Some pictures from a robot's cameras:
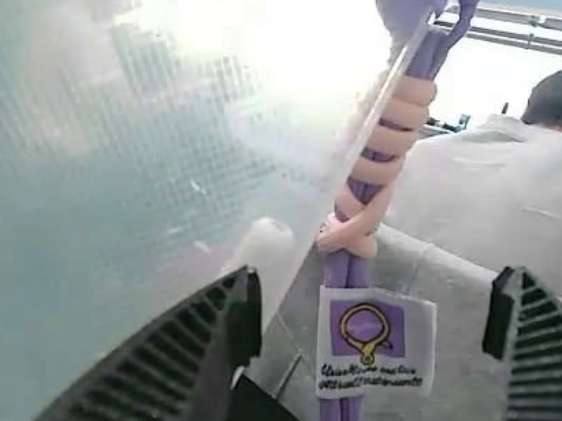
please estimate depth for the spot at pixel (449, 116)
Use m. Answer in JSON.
{"answer_m": 3.115}
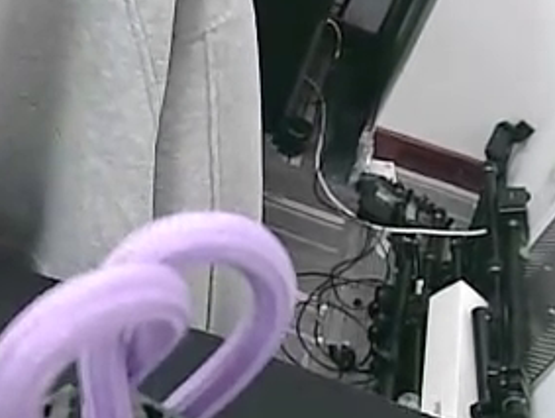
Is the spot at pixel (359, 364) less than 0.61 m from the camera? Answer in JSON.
{"answer": false}
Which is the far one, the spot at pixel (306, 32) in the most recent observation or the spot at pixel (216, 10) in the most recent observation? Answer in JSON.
{"answer": "spot at pixel (306, 32) in the most recent observation"}
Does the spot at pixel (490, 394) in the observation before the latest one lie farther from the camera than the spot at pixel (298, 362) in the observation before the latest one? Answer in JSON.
{"answer": false}
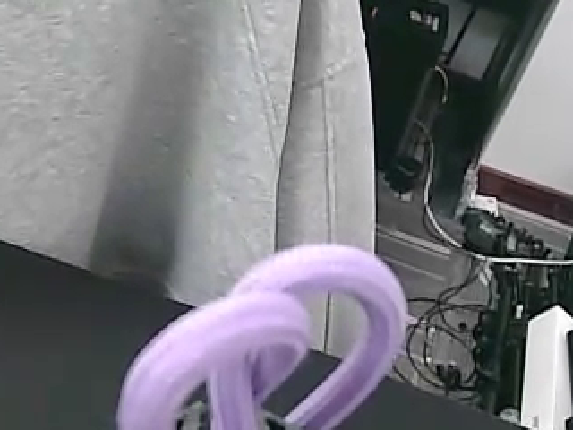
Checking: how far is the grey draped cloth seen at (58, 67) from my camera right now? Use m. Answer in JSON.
{"answer_m": 0.531}
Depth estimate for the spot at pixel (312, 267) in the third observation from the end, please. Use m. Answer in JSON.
{"answer_m": 0.669}
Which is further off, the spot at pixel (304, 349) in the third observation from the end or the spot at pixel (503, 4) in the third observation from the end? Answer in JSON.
{"answer": "spot at pixel (503, 4) in the third observation from the end"}
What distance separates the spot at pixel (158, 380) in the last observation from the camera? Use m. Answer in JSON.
{"answer_m": 0.099}
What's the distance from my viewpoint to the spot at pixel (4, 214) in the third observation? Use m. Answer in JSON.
{"answer_m": 0.575}
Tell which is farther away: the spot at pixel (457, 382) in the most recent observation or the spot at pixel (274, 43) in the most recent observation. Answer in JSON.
{"answer": "spot at pixel (457, 382) in the most recent observation"}
